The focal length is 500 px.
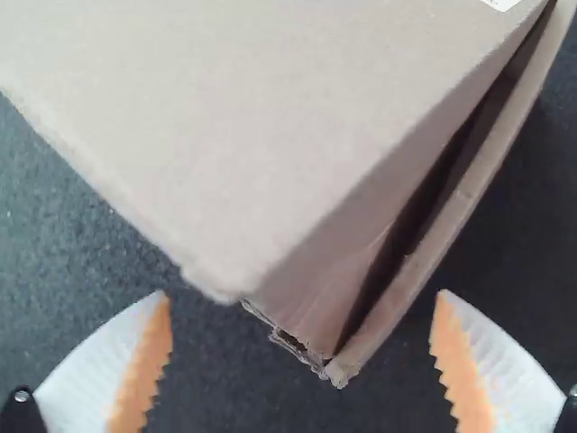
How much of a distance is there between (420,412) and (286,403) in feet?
0.199

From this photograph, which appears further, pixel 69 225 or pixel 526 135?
pixel 69 225

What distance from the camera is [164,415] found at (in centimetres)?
23.1

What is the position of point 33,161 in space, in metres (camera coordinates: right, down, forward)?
(-0.168, -0.043, 0.276)

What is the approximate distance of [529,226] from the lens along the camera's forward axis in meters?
0.186

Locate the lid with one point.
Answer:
(226, 136)

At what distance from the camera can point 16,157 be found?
0.927 ft

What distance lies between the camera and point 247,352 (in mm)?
220

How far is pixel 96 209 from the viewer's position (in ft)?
0.832

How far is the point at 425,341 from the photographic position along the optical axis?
197 millimetres

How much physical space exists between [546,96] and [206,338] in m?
0.193

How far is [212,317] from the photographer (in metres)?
0.227

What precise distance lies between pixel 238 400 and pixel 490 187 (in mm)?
148

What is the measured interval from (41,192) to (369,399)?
223 mm

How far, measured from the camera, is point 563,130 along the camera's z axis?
0.183 metres

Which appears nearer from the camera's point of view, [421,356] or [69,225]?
[421,356]

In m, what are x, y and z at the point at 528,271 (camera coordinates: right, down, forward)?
(0.097, 0.018, 0.185)

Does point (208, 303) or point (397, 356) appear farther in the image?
point (208, 303)
